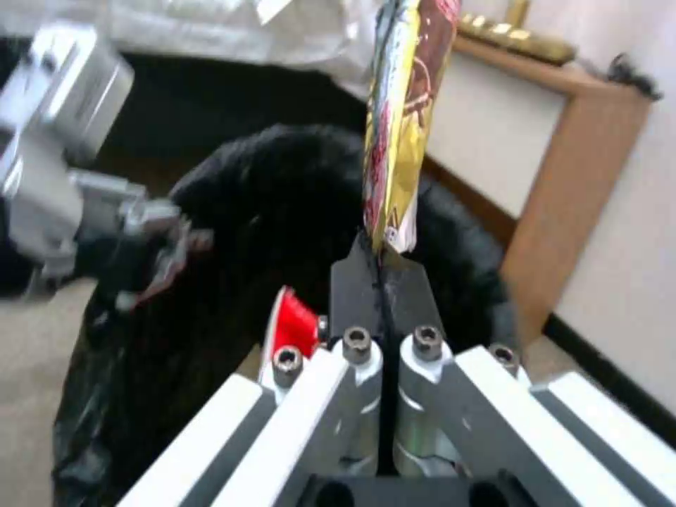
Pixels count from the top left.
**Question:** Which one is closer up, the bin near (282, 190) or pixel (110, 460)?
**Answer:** pixel (110, 460)

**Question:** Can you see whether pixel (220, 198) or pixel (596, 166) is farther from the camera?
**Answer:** pixel (596, 166)

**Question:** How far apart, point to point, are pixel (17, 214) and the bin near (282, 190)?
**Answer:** 16.8 centimeters

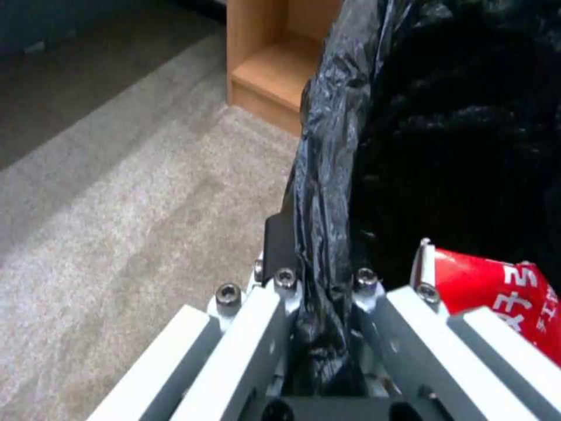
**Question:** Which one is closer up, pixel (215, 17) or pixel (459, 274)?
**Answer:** pixel (459, 274)

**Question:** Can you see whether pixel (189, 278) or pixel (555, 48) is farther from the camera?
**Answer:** pixel (189, 278)

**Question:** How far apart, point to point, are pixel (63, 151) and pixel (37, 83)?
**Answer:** 22.5 centimeters

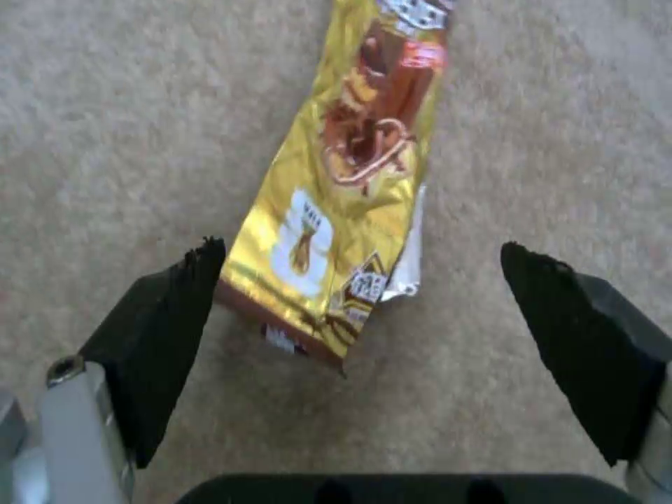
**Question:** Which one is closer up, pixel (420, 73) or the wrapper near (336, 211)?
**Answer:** the wrapper near (336, 211)

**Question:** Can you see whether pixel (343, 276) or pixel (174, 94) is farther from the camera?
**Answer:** pixel (174, 94)

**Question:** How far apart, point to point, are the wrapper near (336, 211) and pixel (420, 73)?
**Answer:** 8.0 centimeters

